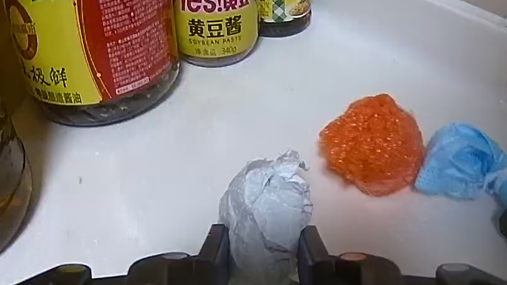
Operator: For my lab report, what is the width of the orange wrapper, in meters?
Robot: My estimate is 0.048 meters.
